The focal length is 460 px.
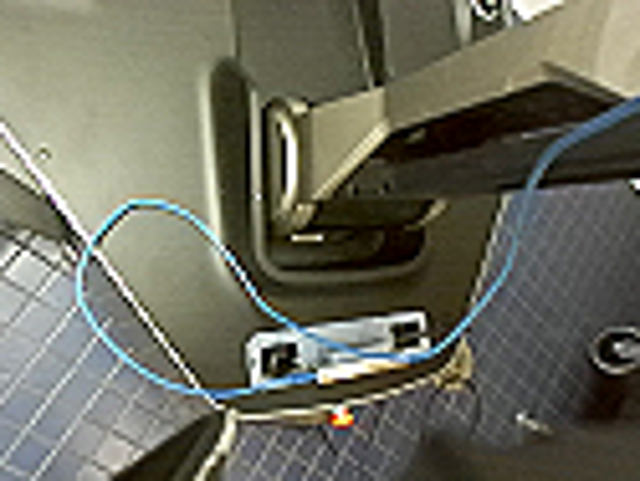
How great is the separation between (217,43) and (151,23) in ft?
0.212

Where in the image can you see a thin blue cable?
(94, 243)

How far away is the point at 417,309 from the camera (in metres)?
0.539

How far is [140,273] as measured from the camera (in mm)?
392

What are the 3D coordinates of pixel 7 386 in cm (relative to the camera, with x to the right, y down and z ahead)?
(-44.3, 20.7, 61.3)

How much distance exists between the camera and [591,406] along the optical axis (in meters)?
1.278

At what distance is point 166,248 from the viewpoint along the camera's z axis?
15.95 inches

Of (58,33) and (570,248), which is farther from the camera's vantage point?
(570,248)

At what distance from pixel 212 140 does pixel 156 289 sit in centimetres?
15.0

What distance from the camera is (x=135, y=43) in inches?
16.44

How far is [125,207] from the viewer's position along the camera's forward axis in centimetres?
38.6

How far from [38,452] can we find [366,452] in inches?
22.25

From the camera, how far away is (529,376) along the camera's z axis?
1.162 metres

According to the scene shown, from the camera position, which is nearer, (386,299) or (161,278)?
(161,278)

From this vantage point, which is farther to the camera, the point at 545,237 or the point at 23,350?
the point at 545,237

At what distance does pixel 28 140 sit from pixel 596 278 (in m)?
1.376

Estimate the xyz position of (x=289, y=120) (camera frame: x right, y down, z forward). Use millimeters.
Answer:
(-27, -103, 396)

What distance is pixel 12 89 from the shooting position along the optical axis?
36.4 centimetres
